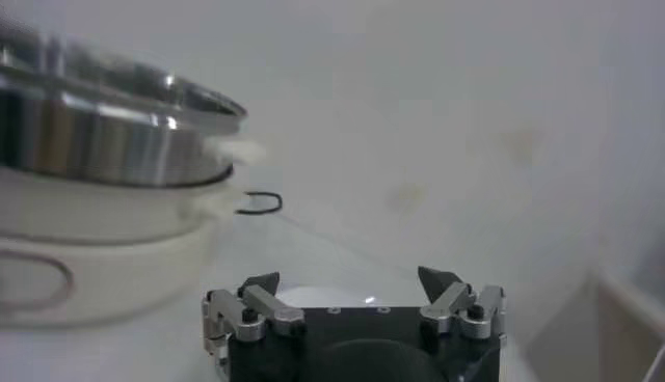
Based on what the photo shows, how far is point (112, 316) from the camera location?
0.988 ft

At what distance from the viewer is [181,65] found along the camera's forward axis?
2.349 ft

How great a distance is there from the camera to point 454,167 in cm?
61.1

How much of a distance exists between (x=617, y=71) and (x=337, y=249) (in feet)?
1.806

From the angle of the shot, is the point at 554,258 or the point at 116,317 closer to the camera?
the point at 116,317

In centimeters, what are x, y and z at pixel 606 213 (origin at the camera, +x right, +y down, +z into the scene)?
(44.9, 2.6, 56.1)

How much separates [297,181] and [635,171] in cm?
57.5

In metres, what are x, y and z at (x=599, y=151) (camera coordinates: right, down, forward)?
(0.428, -0.075, 0.550)

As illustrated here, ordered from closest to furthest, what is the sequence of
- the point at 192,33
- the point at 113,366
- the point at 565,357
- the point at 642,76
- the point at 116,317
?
the point at 113,366 → the point at 116,317 → the point at 642,76 → the point at 565,357 → the point at 192,33

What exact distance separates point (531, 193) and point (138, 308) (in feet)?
1.960

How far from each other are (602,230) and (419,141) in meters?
0.338

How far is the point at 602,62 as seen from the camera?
530mm

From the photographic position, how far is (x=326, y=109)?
655 mm

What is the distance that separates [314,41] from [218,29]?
0.673ft

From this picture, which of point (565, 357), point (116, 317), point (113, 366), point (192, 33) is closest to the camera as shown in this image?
point (113, 366)

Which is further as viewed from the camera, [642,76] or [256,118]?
[256,118]

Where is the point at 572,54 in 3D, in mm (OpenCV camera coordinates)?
(377, -227, 539)

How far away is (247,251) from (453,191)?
0.373 metres

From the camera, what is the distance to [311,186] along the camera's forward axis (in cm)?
68.5

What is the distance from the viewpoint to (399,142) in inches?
24.77

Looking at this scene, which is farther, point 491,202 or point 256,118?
point 256,118

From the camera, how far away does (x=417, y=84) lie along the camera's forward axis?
60.6cm

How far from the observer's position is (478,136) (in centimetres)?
59.3
